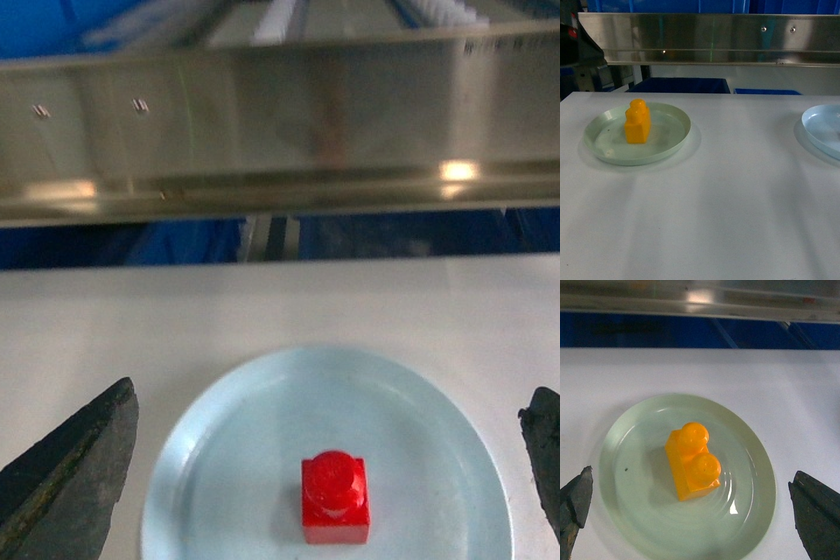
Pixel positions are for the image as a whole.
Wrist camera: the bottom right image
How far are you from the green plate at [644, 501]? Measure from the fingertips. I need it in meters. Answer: Around 0.143 m, I'd say.
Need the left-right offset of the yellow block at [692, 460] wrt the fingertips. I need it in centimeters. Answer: Estimate: 1.2 cm right.
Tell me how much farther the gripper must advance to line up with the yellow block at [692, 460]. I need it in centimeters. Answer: 9.7 cm ahead.
